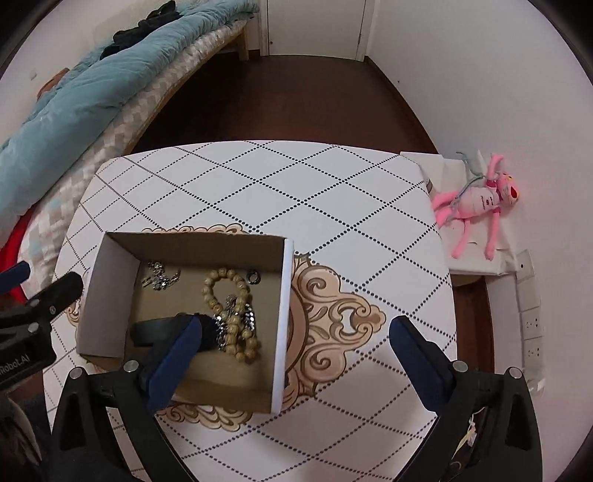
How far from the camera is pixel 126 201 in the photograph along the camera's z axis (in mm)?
257

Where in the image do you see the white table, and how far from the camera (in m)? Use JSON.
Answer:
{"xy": [259, 178], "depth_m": 0.270}

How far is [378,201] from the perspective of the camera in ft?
0.856

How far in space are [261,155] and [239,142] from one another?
0.153ft

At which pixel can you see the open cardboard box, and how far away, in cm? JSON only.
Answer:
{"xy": [285, 297], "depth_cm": 14.1}

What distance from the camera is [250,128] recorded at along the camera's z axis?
970 mm

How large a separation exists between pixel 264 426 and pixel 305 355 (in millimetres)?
81

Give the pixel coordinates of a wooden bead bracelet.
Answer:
(237, 297)

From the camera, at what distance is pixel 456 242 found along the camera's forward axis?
0.526 metres

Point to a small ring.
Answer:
(254, 276)

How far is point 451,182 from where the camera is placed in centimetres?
59.4

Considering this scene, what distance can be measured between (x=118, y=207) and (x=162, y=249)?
16.2 centimetres

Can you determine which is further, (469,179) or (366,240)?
(469,179)

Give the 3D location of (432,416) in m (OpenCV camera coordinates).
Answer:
(0.144, 0.172, 0.159)

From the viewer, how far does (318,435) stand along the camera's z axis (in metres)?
0.159

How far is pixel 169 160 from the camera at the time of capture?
0.939 ft

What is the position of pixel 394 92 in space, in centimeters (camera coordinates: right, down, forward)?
(66.5, -106.2, 114.5)

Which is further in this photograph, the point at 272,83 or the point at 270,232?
the point at 272,83

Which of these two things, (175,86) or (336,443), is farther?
(175,86)

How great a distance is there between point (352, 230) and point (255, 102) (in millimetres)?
1206

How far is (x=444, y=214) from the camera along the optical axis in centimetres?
53.4
